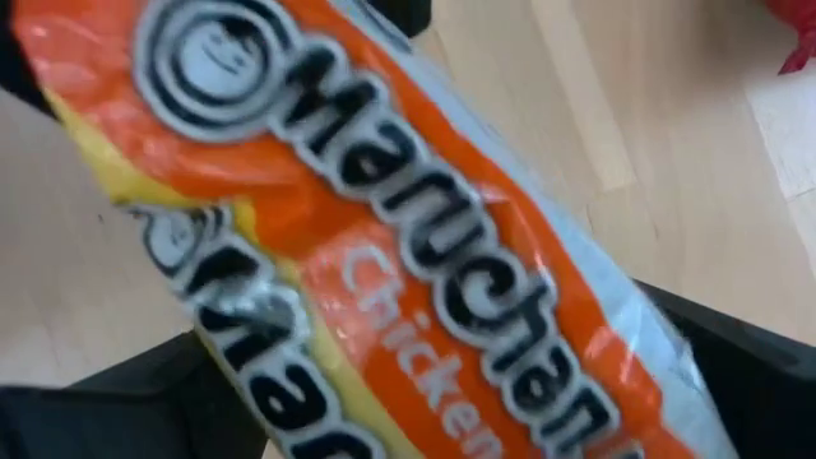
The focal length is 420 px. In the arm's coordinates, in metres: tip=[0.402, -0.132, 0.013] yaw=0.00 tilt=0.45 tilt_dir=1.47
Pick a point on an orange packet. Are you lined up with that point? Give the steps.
Orange packet: at (384, 242)
Spot straight below the gripper: (448, 302)
Gap right in the picture ≈ -0.016 m
Gap up in the picture ≈ 0.012 m
Picture right, in the arm's axes = (cos(yaw), sin(yaw)) = (cos(0.00), sin(0.00)) = (1.000, 0.000)
Picture up, in the arm's axes = (-sin(yaw), cos(yaw)) = (0.000, 1.000)
Move = gap right × picture right + gap up × picture up = -0.016 × (1.000, 0.000) + 0.012 × (0.000, 1.000) = (-0.016, 0.012) m
Goal = tip + move = (0.402, -0.132) + (-0.016, 0.012) = (0.386, -0.120) m
Distance to move = √((-0.016)² + 0.012²) = 0.02000 m
Lined up (within 0.02 m)? 0.02000 ≥ 0.02, so no
